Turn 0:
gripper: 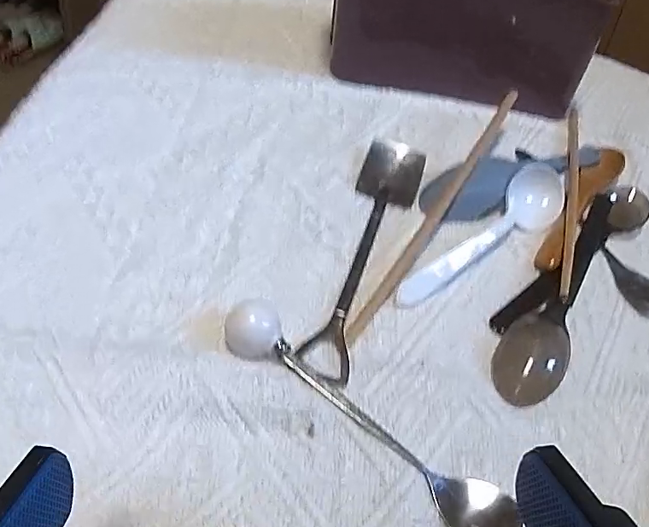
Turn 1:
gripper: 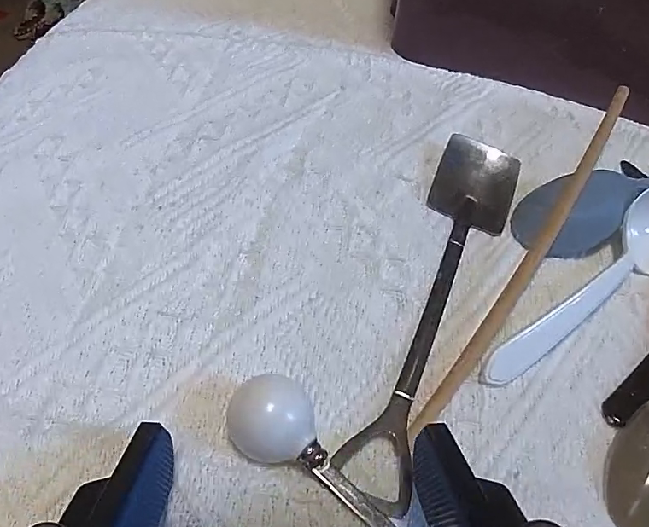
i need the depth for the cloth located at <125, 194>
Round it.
18 cm or so.
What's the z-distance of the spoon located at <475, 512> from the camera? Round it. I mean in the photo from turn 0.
Somewhere near 17 cm.
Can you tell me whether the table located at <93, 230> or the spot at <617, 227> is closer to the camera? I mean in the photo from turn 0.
I'd say the table located at <93, 230>.
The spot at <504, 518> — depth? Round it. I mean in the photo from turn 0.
Approximately 17 cm.
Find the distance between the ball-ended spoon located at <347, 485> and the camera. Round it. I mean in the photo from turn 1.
Looks like 12 cm.
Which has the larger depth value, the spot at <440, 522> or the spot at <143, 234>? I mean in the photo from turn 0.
Looks like the spot at <143, 234>.
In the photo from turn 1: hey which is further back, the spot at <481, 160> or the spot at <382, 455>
The spot at <481, 160> lies farther out.
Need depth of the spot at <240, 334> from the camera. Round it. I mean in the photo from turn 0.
Maybe 19 cm.
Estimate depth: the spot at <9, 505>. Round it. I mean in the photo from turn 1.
The spot at <9, 505> sits about 11 cm away.
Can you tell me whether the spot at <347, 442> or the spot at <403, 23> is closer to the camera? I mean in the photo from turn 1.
That would be the spot at <347, 442>.
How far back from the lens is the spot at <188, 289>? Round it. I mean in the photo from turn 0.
Approximately 22 cm.
